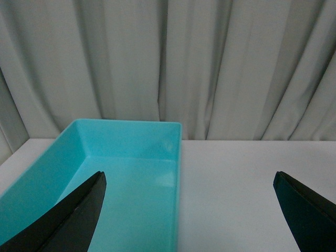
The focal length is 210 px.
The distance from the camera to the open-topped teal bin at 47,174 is 372 millimetres.
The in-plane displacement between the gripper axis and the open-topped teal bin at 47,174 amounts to 223 millimetres left and 186 millimetres down.
